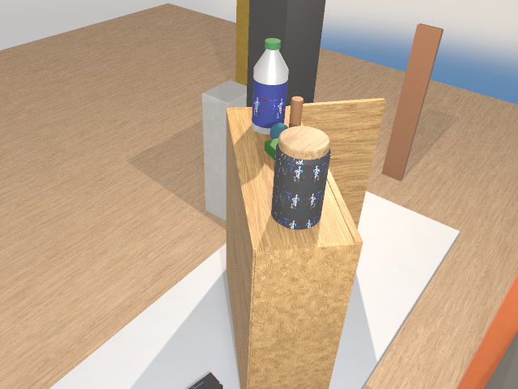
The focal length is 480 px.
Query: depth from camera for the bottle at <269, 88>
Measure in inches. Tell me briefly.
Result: 37.1 inches, roughly.
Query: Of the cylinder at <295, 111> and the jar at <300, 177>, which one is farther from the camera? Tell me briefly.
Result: Probably the cylinder.
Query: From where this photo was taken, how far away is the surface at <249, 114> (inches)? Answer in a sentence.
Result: The camera is 42.2 inches from the surface at <249, 114>.
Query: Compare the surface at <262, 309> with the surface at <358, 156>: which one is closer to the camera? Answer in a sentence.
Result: The surface at <262, 309> is nearer the lens.
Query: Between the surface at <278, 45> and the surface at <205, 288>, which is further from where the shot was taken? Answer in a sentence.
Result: The surface at <205, 288> lies farther out.
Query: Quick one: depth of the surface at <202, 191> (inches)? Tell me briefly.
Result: Close to 123.0 inches.
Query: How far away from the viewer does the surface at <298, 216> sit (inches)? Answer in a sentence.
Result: I'd estimate 29.3 inches.
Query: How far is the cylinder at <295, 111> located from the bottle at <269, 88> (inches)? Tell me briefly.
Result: roughly 2.9 inches
